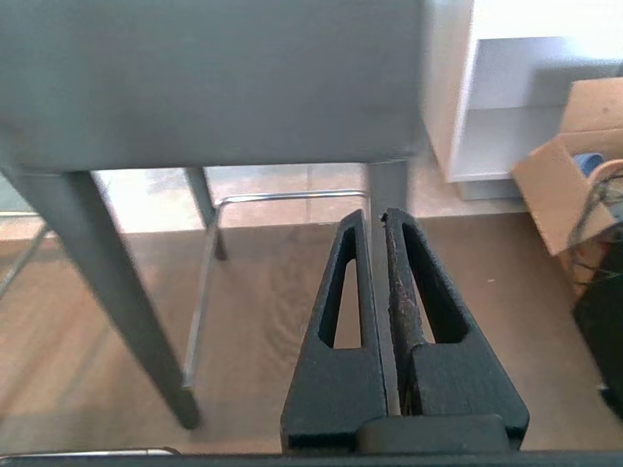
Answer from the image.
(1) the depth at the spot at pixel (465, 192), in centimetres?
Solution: Its depth is about 108.4 centimetres.
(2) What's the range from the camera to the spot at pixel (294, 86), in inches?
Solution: Somewhere near 12.6 inches.
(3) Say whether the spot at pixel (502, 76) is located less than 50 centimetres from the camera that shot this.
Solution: no
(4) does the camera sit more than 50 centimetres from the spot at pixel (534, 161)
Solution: yes
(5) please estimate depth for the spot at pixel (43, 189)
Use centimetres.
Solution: Looks like 40.9 centimetres.
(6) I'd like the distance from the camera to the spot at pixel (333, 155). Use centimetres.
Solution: Depth: 36.3 centimetres.
